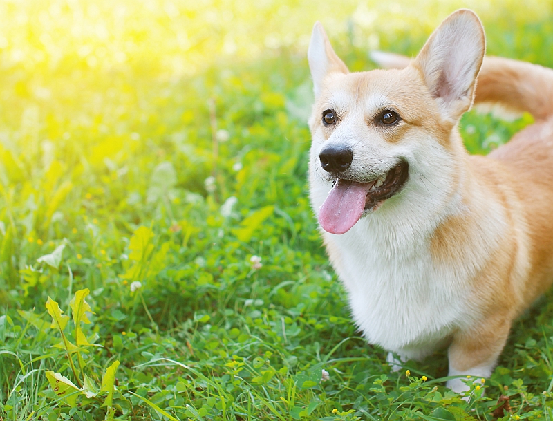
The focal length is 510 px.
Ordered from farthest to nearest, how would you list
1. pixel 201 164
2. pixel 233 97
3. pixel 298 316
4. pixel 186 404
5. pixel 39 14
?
pixel 39 14 → pixel 233 97 → pixel 201 164 → pixel 298 316 → pixel 186 404

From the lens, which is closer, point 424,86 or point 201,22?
point 424,86

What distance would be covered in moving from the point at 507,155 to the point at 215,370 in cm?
197

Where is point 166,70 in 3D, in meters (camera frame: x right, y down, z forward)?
(-1.20, -1.53, 5.58)

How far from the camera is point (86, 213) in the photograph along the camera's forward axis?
139 inches

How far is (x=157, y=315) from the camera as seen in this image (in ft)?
9.13

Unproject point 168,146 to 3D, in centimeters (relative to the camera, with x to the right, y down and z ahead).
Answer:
(-92, -55, 435)

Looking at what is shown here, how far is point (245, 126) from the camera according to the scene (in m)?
4.60

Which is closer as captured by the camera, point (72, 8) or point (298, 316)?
point (298, 316)

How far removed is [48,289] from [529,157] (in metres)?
2.72

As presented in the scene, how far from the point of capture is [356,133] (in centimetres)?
224

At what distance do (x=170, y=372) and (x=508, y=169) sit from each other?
201 centimetres

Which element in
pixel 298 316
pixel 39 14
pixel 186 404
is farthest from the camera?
pixel 39 14

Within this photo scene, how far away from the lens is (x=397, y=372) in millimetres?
2463

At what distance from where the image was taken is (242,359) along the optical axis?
95.0 inches

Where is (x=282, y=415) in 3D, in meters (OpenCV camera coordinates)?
(0.02, 0.86, 2.14)

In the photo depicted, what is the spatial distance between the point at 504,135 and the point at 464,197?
2.26m

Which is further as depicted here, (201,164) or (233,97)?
(233,97)

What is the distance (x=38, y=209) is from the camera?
3178 millimetres

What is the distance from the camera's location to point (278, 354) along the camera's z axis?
98.8 inches

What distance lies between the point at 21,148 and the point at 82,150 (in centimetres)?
44

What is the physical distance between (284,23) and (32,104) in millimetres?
3131

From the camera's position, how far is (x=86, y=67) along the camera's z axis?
5414 millimetres
